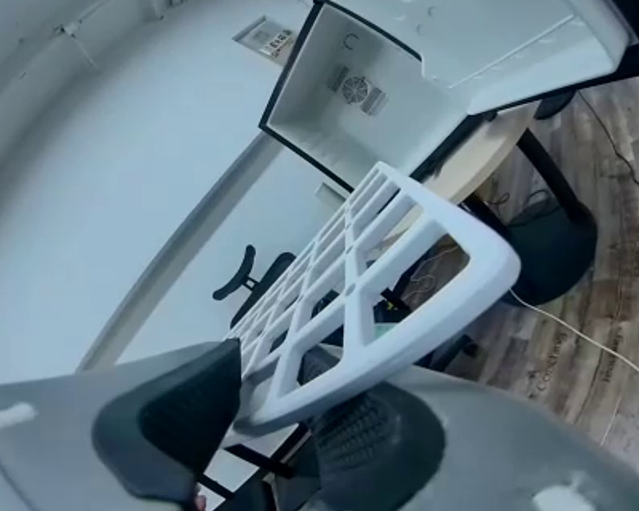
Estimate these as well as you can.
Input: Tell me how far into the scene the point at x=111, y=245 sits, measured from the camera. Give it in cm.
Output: 106.4 centimeters.
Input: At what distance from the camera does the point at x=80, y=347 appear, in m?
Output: 0.982 meters.
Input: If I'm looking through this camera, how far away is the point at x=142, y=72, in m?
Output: 1.117 meters.
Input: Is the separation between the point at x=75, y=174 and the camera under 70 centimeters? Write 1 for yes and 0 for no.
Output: 0
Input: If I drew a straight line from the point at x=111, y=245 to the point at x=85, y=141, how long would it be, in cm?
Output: 76.7 centimeters.
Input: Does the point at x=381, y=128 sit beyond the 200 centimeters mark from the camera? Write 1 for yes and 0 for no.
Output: 0
